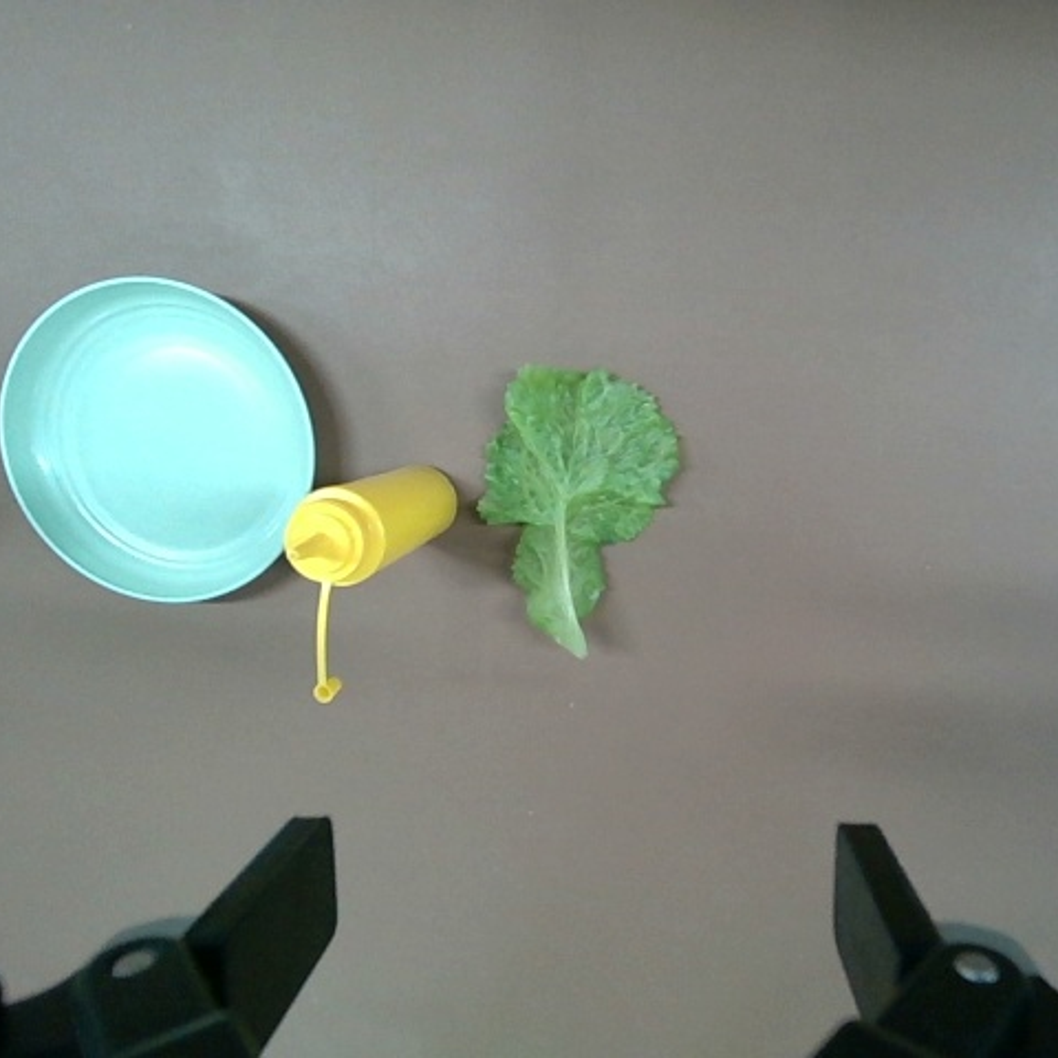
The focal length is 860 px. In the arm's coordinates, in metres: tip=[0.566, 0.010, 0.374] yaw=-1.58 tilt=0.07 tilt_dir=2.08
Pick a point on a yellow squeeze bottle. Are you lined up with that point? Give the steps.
Yellow squeeze bottle: at (347, 530)
Going straight down, the gripper lands at: (664, 536)
Gap right in the picture ≈ -0.139 m
Gap up in the picture ≈ 0.028 m
Picture right, in the arm's axes = (cos(yaw), sin(yaw)) = (cos(-1.58), sin(-1.58)) = (-0.009, -1.000)
Picture up, in the arm's axes = (-sin(yaw), cos(yaw)) = (1.000, -0.009)
Move = gap right * picture right + gap up * picture up = -0.139 * (-0.009, -1.000) + 0.028 * (1.000, -0.009) = (0.029, 0.139) m
New position = tip + move = (0.566, 0.010) + (0.029, 0.139) = (0.595, 0.149) m
Distance to move = sqrt(0.029^2 + 0.139^2) = 0.142 m
Lined up (within 0.02 m)? 0.142 >= 0.02, so no
